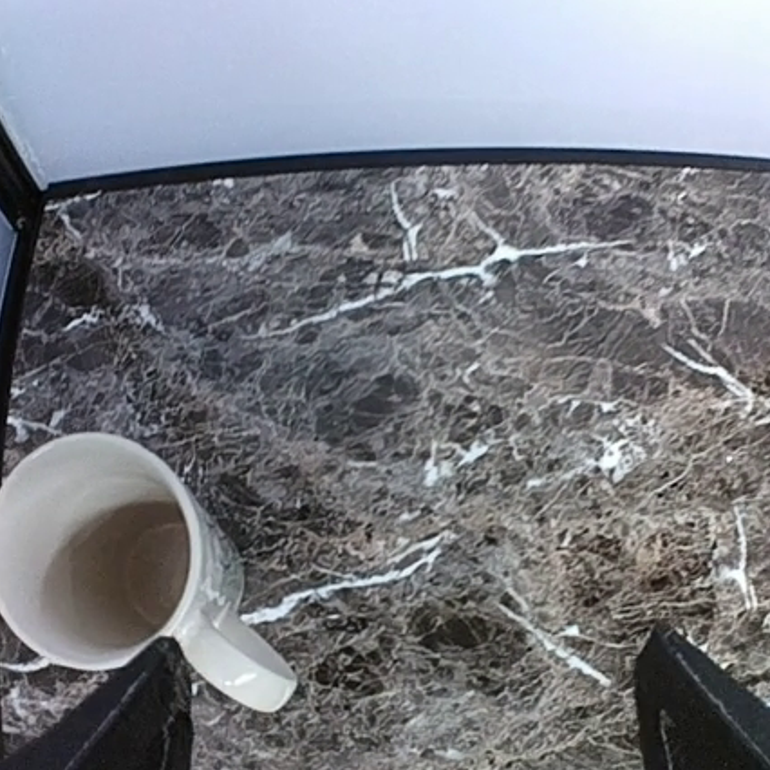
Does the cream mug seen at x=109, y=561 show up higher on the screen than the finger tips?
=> yes
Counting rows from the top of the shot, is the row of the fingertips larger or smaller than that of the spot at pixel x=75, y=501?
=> larger
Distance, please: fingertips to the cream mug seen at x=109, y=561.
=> 27 centimetres
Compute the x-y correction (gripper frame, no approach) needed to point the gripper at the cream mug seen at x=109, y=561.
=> 16 centimetres left / 15 centimetres down
